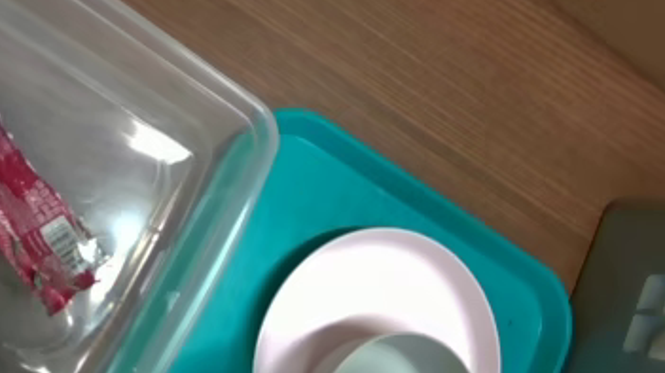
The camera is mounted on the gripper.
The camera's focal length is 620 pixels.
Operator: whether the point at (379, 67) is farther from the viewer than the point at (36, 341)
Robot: Yep.
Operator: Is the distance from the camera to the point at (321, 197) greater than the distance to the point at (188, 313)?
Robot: Yep.
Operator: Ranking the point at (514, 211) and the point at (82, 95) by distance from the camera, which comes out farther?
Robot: point at (514, 211)
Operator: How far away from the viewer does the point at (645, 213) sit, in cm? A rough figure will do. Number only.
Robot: 51
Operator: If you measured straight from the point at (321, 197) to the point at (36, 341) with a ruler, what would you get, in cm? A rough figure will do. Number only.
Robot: 20
